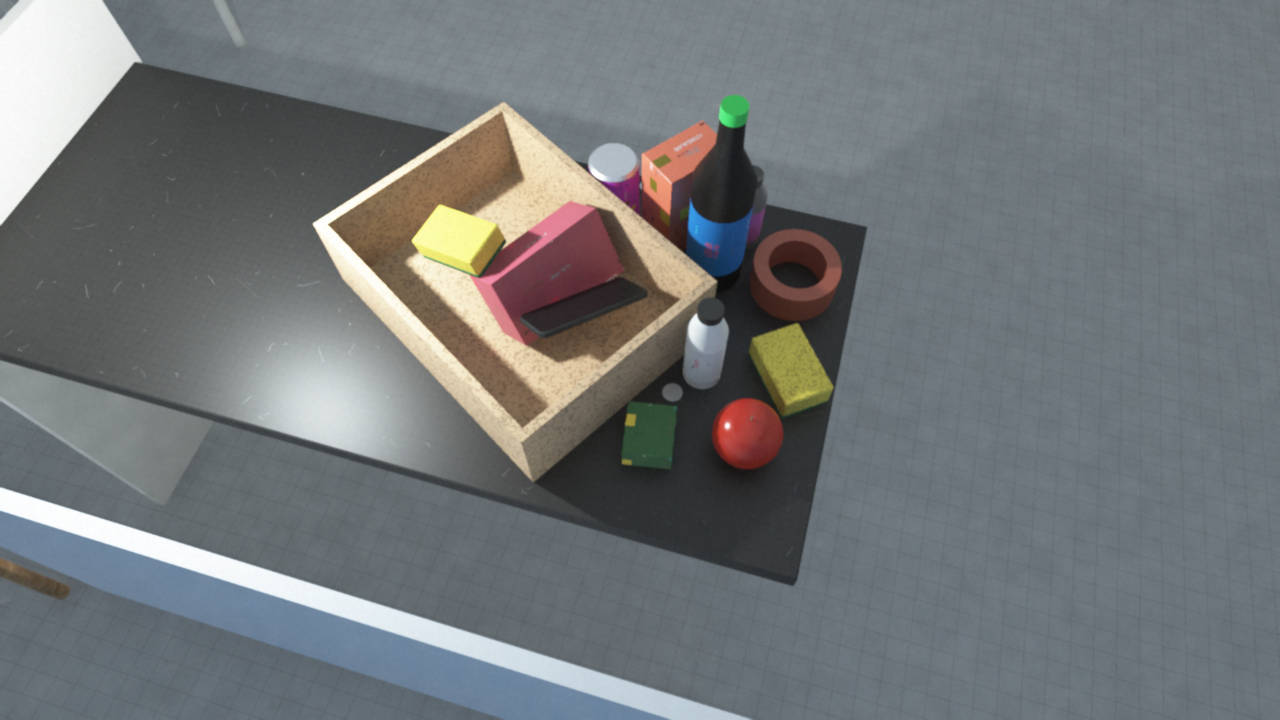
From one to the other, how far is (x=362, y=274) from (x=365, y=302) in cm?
12.8

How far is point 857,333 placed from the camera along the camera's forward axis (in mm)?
1877

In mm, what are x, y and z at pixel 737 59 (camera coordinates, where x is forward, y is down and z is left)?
(2293, -822, -267)

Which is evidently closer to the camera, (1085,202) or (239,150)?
(239,150)

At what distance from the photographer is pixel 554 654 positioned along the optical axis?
1545 mm

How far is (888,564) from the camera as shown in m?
1.627

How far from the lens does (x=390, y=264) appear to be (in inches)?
45.01

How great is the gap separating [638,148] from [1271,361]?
1524 millimetres

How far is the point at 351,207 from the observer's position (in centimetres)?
104.2

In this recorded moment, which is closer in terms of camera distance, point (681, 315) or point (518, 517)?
point (681, 315)

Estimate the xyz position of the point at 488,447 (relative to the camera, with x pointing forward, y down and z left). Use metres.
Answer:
(1.018, 0.106, 0.184)

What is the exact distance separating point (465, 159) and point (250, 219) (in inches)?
12.83

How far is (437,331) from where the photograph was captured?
43.02 inches

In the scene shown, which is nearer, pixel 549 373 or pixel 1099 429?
pixel 549 373

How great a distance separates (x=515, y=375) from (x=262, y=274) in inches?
15.26

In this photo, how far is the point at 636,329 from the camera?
1095mm

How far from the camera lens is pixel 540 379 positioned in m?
1.059
